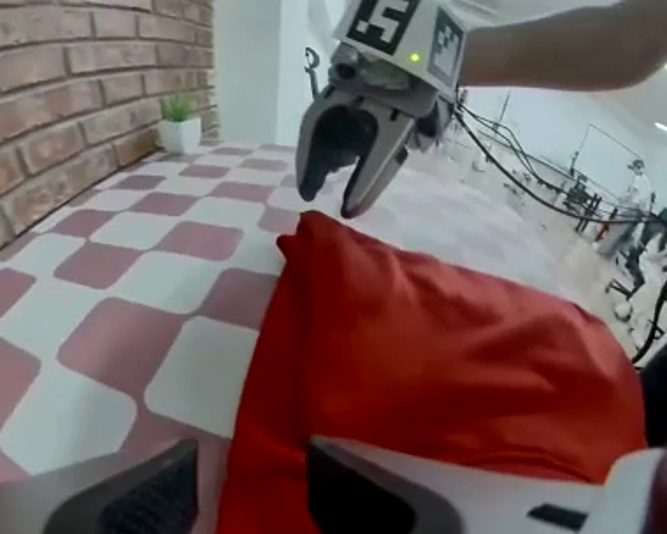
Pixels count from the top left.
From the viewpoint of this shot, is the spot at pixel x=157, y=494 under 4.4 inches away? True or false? True
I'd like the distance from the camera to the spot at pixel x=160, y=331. 6.3 inches
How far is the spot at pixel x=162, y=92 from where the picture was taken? 18.3 inches
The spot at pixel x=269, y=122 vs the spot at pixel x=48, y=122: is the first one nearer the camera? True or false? False
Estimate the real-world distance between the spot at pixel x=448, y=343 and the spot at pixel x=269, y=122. 32.3 inches
